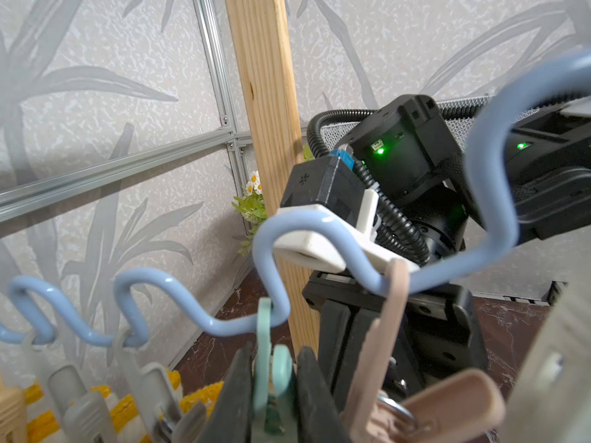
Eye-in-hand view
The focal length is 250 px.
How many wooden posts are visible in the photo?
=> There is one wooden post.
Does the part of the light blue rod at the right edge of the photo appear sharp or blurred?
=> Blurred
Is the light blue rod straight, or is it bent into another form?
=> Bent into waves
How far is the mint-green clip at 263,345 from where the picture was taken?
=> approximately 78 mm
